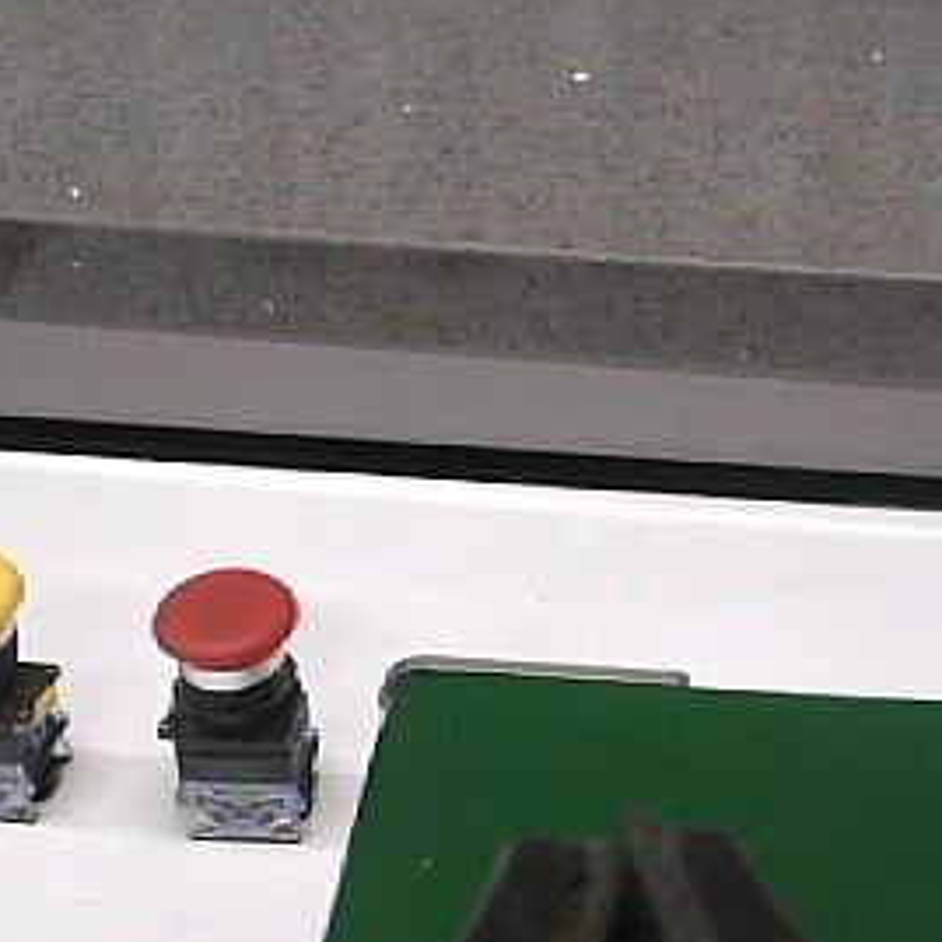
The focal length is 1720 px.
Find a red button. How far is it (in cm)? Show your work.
Position in the image: (222, 621)
Opposite edges: (155, 619), (295, 619)
Size in the image = 295 − 155 = 140 px
Actual size ≈ 3.7 cm
Distance = focal length × actual size / size in the image = 1720 × 3.7 / 140 = 45.5 cm
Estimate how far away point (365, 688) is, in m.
0.557
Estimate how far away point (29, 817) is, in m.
0.508
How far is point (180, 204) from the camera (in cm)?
60.9
